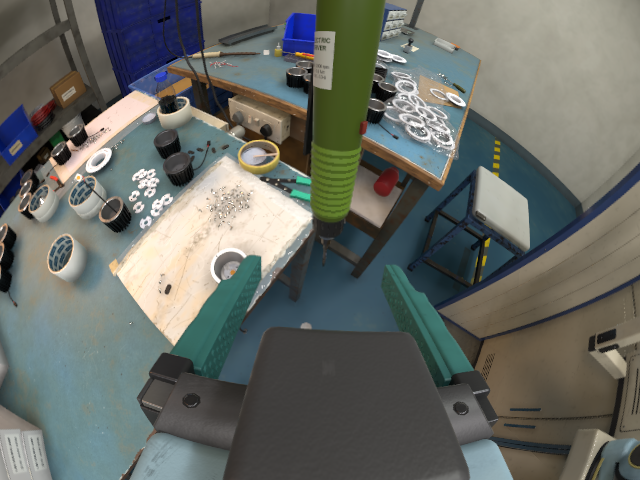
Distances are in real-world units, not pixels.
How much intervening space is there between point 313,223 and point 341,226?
27mm

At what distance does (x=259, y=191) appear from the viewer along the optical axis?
475mm

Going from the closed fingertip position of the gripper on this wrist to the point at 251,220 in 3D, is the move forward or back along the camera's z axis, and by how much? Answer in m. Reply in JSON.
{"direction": "forward", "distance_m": 0.276}

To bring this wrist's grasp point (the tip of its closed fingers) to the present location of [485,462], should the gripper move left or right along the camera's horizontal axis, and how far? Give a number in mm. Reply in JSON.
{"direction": "right", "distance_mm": 34}

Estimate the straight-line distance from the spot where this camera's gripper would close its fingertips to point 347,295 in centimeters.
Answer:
106.5

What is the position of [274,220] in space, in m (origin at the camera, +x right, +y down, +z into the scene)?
(-0.081, -0.035, 0.450)

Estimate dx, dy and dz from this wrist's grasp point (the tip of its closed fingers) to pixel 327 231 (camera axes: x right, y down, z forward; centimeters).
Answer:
(0.5, -2.9, 7.1)

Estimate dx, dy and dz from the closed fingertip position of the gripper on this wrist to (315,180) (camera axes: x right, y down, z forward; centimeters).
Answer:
(-0.5, -6.9, 3.7)

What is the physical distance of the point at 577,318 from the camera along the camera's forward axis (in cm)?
48.8

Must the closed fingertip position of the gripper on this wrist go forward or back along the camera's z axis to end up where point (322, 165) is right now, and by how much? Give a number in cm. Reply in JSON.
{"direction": "forward", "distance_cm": 2.2}

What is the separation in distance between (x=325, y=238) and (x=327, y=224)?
22 millimetres

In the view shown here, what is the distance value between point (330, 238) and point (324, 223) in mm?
23

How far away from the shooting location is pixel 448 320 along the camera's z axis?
3.351ft

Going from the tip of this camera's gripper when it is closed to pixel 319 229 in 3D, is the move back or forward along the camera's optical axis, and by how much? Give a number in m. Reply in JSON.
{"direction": "forward", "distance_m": 0.072}

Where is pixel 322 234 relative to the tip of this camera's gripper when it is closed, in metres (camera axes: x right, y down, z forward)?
(0.001, -0.026, 0.075)

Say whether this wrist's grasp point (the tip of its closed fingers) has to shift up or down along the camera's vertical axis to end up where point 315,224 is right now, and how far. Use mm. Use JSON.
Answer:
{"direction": "up", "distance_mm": 36}

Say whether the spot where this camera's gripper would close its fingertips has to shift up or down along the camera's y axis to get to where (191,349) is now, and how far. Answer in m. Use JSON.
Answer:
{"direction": "down", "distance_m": 0.017}

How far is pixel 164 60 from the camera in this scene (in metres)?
1.093

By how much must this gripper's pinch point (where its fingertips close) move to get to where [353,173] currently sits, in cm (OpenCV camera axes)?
(2.5, -7.4, 3.1)

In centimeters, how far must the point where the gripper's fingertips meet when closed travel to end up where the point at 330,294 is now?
104.8
